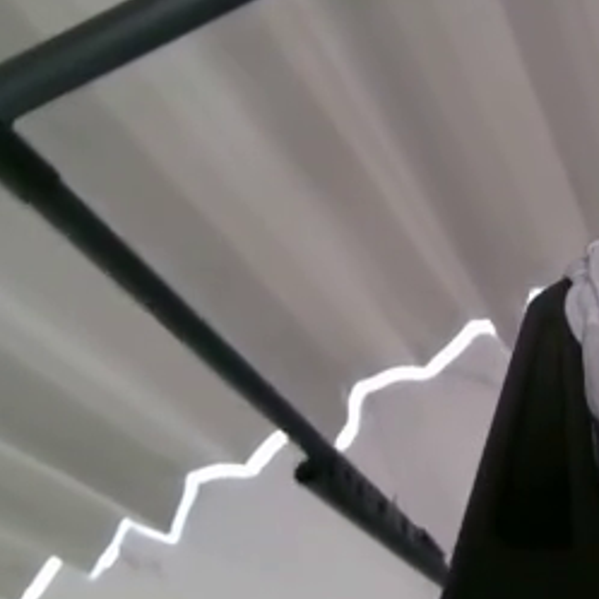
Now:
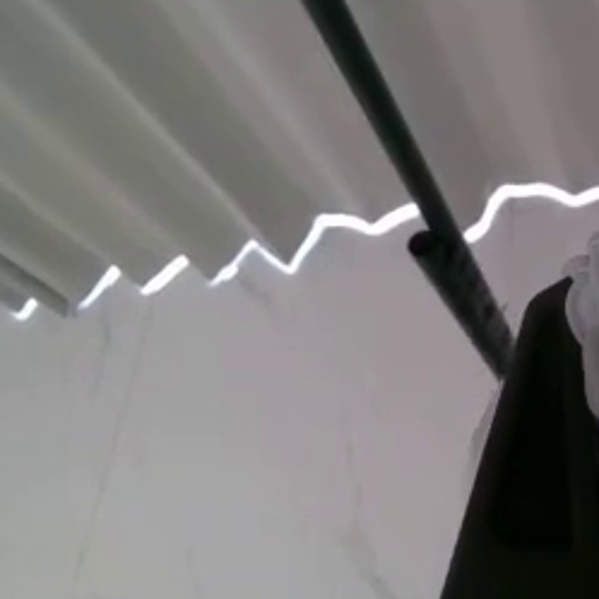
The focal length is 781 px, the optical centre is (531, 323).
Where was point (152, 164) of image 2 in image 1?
[0, 476]
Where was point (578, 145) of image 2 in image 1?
[410, 320]
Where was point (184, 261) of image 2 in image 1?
[56, 562]
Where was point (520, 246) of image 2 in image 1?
[394, 436]
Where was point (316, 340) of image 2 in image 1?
[218, 591]
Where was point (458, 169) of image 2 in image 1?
[309, 383]
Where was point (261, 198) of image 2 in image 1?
[123, 475]
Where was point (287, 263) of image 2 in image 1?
[167, 532]
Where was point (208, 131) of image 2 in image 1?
[52, 425]
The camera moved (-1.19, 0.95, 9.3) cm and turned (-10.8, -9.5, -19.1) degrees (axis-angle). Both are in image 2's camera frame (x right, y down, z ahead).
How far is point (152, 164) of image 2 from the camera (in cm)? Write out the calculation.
In image 1: (0, 476)
Lens distortion: too large to triangulate
Depth ≈ 141.3 cm
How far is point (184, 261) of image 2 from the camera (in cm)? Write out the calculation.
In image 1: (56, 562)
Lens distortion: too large to triangulate
Depth ≈ 166.1 cm
